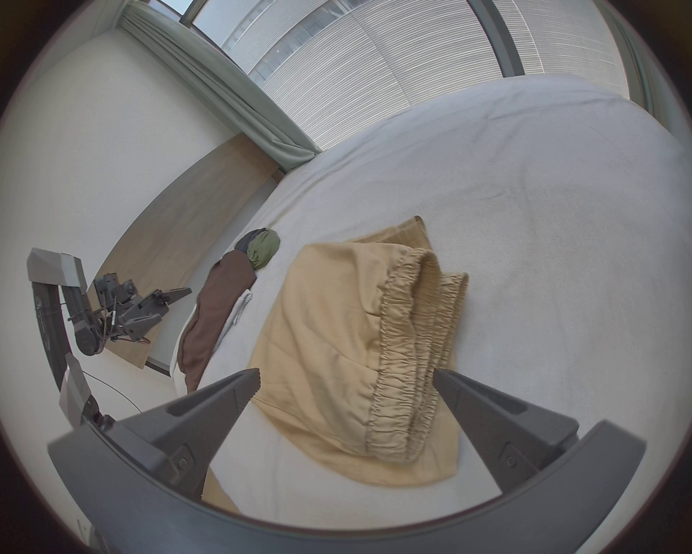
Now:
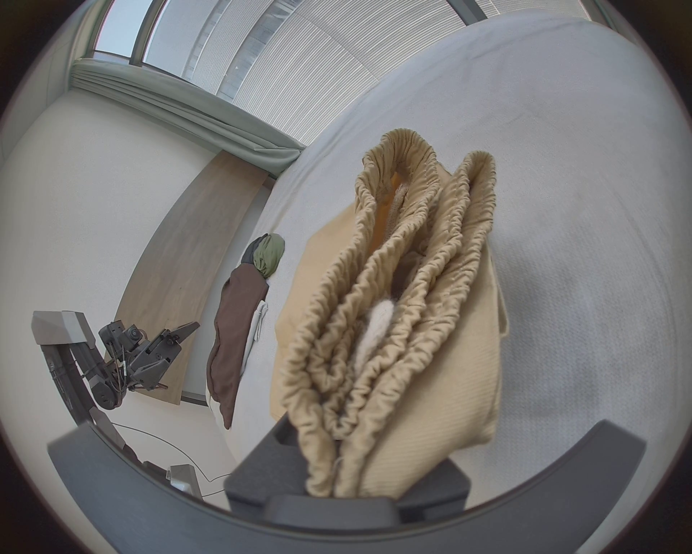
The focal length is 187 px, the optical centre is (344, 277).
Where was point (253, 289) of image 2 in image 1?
[241, 277]
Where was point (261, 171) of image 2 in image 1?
[273, 162]
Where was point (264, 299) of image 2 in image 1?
[250, 288]
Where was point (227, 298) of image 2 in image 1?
[215, 278]
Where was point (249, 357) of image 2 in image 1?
[225, 338]
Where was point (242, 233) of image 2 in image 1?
[240, 218]
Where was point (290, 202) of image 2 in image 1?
[293, 204]
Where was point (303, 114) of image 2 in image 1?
[327, 120]
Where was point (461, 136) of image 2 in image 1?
[446, 199]
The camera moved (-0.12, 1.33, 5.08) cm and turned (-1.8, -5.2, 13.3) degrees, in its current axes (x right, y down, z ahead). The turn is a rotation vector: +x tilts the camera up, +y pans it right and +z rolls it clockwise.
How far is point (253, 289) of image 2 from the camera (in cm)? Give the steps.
Match in image 1: (241, 277)
Lens distortion: too large to triangulate
Estimated depth ≈ 42.7 cm
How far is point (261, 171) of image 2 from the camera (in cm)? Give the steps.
Match in image 1: (273, 162)
Lens distortion: too large to triangulate
Estimated depth ≈ 117.7 cm
